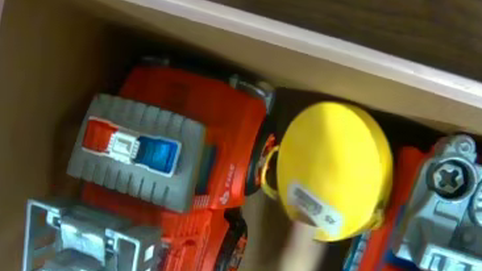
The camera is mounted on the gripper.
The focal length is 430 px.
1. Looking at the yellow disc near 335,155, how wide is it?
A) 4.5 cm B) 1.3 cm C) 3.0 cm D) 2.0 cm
A)
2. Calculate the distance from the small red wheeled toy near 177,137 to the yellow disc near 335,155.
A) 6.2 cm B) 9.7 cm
A)
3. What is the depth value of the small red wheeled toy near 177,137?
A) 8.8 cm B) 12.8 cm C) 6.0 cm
B)
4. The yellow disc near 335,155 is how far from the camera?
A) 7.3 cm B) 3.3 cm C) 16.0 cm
C)
